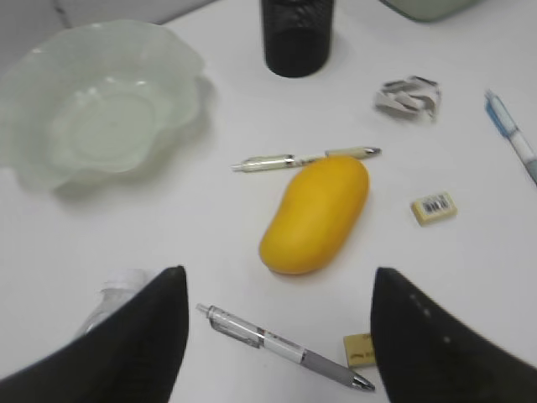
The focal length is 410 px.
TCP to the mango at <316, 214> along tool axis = 7.7in
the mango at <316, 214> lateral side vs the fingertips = right
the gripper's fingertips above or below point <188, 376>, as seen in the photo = above
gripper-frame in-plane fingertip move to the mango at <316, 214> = right 1.3in / down 2.4in
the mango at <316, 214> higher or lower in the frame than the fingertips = higher
